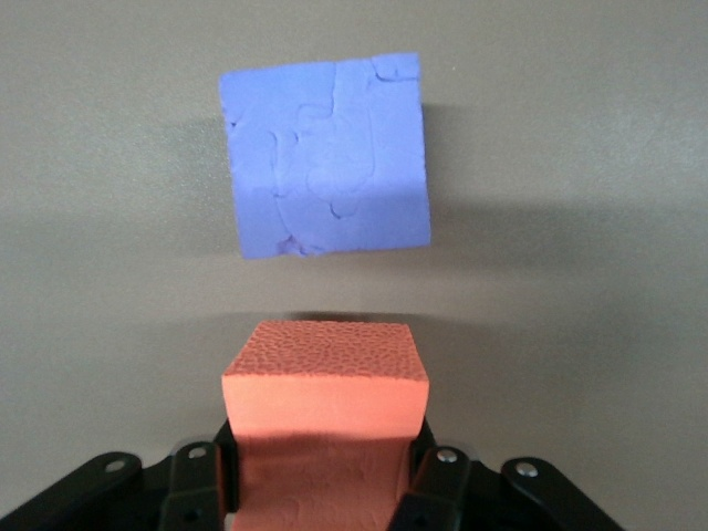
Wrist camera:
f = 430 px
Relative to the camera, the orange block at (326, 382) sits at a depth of 11.9 cm.
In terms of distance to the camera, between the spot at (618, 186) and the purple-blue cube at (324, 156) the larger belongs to the spot at (618, 186).
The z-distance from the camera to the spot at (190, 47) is 18.5 cm.
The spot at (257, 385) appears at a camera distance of 11.9 cm.
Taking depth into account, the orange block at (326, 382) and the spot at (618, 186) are 16.0 cm apart.
